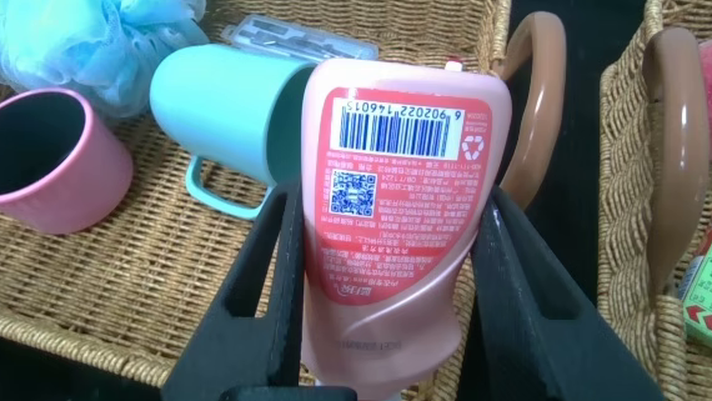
Operator: How far is the surface at 312,23 from me, looking through this camera?
1: 34.4cm 2: 14.4cm 3: 22.3cm
Robot: 1: 34.4cm
Operator: For this image, determine the depth of the pink bottle at 391,217.
1: 6.9cm 2: 10.0cm
Robot: 2: 10.0cm
Operator: How much distance separates the camera from the surface at 600,300?
1: 99.3cm 2: 47.4cm 3: 22.6cm
Robot: 3: 22.6cm
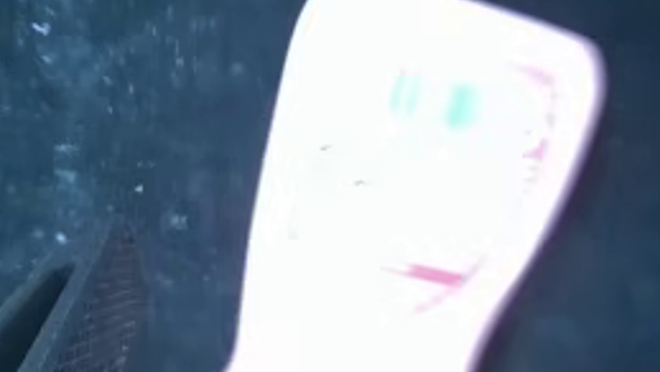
Operator: How far is the surface at 510,26 from me, looking through this camera?
1: 6.4cm 2: 30.3cm 3: 13.9cm
Robot: 3: 13.9cm
Operator: For this image, determine the depth of the surface at 113,200.
1: 17.3cm 2: 33.3cm
Robot: 1: 17.3cm
Operator: How much distance separates the camera from the small pink tube at 393,268?
1: 25.4cm 2: 14.3cm 3: 45.1cm
Robot: 2: 14.3cm
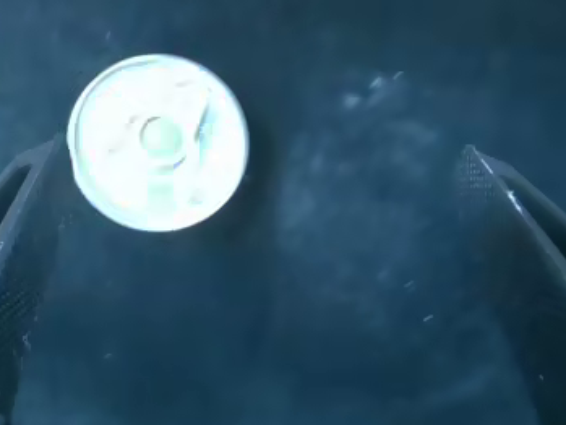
Operator: How far is the tin can at 156,143 from me, looking through this camera?
1: 11.0cm 2: 6.3cm 3: 19.1cm
Robot: 3: 19.1cm
Operator: For this image, determine the depth of the surface at 130,195.
1: 11.5cm 2: 19.6cm
Robot: 2: 19.6cm
Operator: How much distance separates the camera from the surface at 433,106?
1: 43.2cm 2: 12.0cm 3: 82.1cm 4: 22.8cm
Robot: 4: 22.8cm
